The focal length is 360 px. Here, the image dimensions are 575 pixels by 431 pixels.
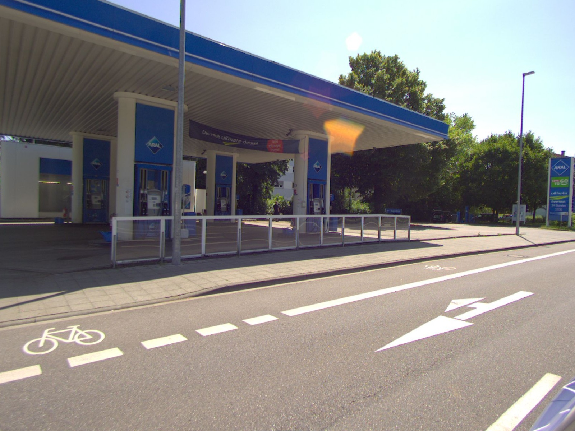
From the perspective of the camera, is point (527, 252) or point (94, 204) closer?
point (527, 252)

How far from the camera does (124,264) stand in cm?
796

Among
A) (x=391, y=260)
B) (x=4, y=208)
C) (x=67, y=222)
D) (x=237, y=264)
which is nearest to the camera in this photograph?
(x=237, y=264)

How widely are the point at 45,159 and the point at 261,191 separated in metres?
22.2

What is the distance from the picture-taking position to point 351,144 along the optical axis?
769 inches

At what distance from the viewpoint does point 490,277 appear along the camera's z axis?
8248 mm

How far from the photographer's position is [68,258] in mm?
8822

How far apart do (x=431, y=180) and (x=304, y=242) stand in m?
25.3

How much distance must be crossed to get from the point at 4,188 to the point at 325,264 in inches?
827

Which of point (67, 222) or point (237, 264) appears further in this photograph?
point (67, 222)

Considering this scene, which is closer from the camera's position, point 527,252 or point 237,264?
point 237,264

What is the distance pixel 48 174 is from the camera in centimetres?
2219

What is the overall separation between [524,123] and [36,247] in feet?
88.0

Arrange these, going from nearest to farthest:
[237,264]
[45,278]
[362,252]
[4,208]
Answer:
1. [45,278]
2. [237,264]
3. [362,252]
4. [4,208]

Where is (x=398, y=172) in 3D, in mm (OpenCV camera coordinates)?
(9697, -3646, 31233)

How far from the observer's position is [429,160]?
35315 millimetres

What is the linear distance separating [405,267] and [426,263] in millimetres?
1213

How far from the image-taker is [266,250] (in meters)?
10.5

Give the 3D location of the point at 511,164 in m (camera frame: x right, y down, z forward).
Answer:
(26.50, -5.78, 42.09)

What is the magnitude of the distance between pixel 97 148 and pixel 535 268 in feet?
65.0

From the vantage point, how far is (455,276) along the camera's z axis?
27.8ft

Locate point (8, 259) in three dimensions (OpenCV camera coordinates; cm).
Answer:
(-663, 101, 849)

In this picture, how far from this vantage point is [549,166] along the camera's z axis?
40279 mm
